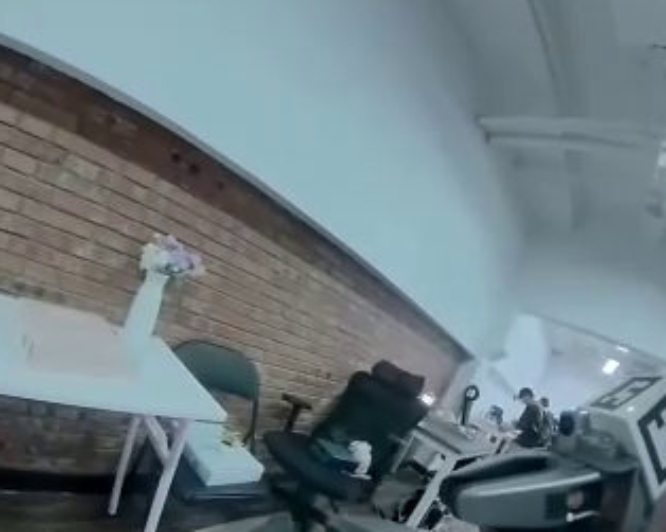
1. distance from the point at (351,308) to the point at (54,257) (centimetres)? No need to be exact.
146 cm.
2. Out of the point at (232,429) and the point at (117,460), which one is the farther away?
The point at (232,429).
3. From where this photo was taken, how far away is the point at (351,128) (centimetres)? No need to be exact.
147 cm.
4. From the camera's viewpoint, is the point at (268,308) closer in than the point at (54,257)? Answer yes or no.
No.
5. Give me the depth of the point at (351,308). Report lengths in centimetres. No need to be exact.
187 cm.
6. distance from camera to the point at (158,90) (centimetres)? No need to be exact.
90 cm.
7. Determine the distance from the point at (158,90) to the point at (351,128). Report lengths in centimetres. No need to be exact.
83 cm.
